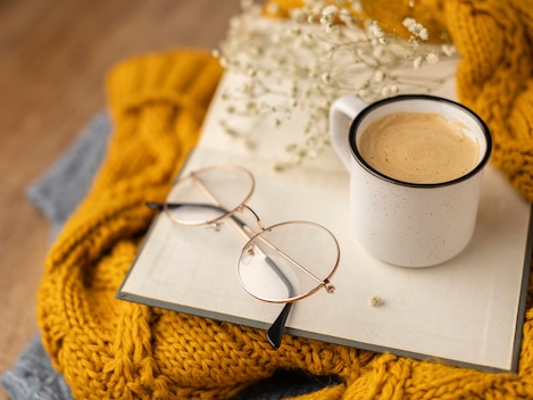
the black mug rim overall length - 0.083 m.
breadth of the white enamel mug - 0.090 m.
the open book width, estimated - 0.230 m.
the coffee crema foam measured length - 0.072 m.
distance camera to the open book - 0.671 m.
